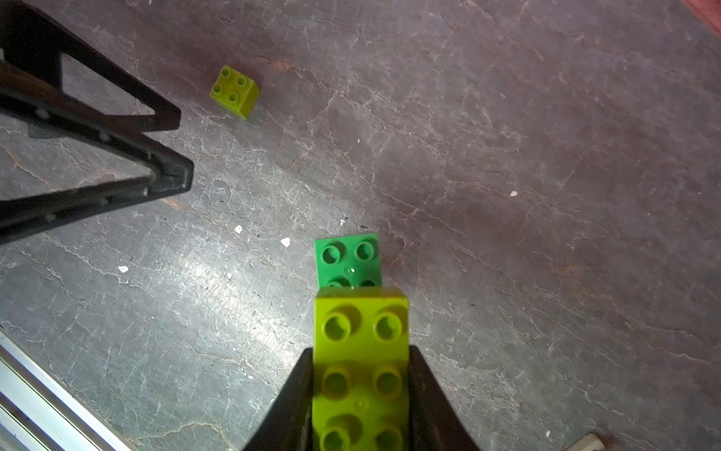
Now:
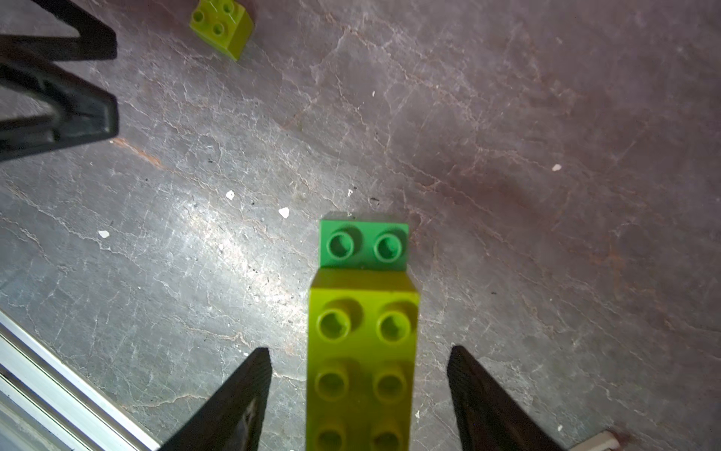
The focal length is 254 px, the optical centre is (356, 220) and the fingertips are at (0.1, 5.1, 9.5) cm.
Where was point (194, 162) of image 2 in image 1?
[207, 202]
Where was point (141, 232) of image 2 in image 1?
[157, 265]
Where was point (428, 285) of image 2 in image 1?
[415, 301]
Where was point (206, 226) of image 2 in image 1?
[216, 258]
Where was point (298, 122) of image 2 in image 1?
[297, 165]
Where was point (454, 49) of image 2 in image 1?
[421, 104]
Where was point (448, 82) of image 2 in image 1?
[418, 129]
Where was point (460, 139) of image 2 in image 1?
[432, 174]
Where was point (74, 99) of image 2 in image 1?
[168, 165]
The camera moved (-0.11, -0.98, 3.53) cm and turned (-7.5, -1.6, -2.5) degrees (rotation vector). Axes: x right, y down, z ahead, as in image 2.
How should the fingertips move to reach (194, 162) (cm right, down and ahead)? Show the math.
Same point in image 1: (207, 202)
Lens distortion: small
With the camera's turn undone = (207, 202) rotated by (7.5, 1.6, 2.5) degrees = (215, 162)
Disparity in x = 215 − 194 = 21 px
Pixels from centre = 215 − 356 = -141 px
Depth = (focal length × move right − pixels from centre × move ahead) / disparity = (254 × (-0.11) − (-141) × 3.53) / 21 = (-27.94 − (-497.73)) / 21 = 469.79 / 21 = 22.4 cm
Right of the camera ≈ -14.4 cm
Down from the camera ≈ -4.8 cm
From the fingertips = (right, down, depth) − fingertips = (-14.4, -4.8, 22.4) − (0.1, 5.1, 9.5) = (-14.5, -9.9, 12.9) cm
Would the fingertips close on that exact spot? no
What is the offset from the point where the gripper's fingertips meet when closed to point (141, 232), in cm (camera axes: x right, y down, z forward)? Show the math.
Same point in image 1: (157, 265)
Lens distortion: small
With the camera's turn undone = (157, 265) rotated by (7.5, 1.6, 2.5) degrees = (169, 222)
Disparity in x = 169 − 141 = 28 px
Pixels from centre = 169 − 356 = -187 px
Depth = (focal length × move right − pixels from centre × move ahead) / disparity = (254 × (-0.11) − (-187) × 3.53) / 28 = (-27.94 − (-660.11)) / 28 = 632.17 / 28 = 22.6 cm
Right of the camera = (x − centre x) × depth / focal length = (141 − 356) × 22.6 / 254 = -19.1 cm
Down from the camera = (y − centre y) × depth / focal length = (232 − 220) × 22.6 / 254 = 1.1 cm
From the fingertips = (right, down, depth) − fingertips = (-19.1, 1.1, 22.6) − (0.1, 5.1, 9.5) = (-19.2, -4.0, 13.1) cm
Would the fingertips close on that exact spot? no
